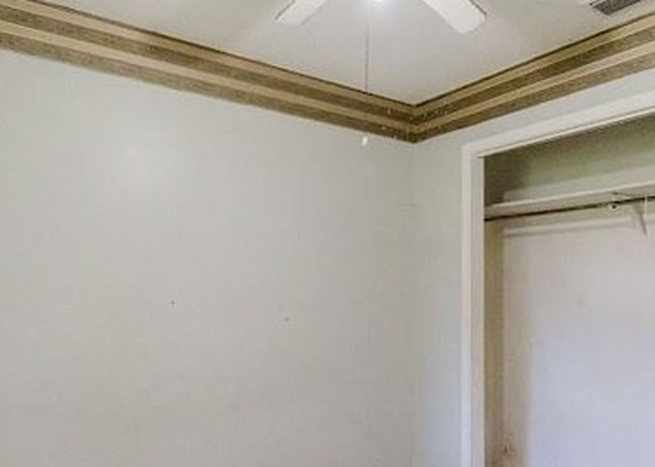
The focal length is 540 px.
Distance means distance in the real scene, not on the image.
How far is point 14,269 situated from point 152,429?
39.2 inches

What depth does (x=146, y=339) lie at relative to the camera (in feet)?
9.10

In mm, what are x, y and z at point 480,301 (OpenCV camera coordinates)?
(970, 433, 3373)

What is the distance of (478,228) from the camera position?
3408mm

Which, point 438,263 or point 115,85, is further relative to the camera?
point 438,263

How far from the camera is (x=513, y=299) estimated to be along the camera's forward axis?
394 cm

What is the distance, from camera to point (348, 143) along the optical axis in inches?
141

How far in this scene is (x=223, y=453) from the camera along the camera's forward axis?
114 inches

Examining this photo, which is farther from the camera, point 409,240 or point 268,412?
point 409,240

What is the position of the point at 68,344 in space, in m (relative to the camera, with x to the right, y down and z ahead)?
(-1.21, 0.53, 2.59)

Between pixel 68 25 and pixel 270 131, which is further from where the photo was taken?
pixel 270 131

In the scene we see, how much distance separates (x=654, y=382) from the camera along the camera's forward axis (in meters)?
3.06

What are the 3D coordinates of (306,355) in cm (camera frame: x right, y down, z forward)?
(-12, 74, 326)

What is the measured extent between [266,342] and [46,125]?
154cm

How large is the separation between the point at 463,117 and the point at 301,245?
1311mm

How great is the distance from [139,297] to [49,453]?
2.70 feet

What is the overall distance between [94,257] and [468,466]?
2453 mm

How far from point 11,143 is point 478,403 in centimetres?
288

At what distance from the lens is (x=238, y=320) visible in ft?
10.0

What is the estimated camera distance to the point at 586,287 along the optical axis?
3.48 metres

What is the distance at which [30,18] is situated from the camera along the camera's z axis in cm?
264
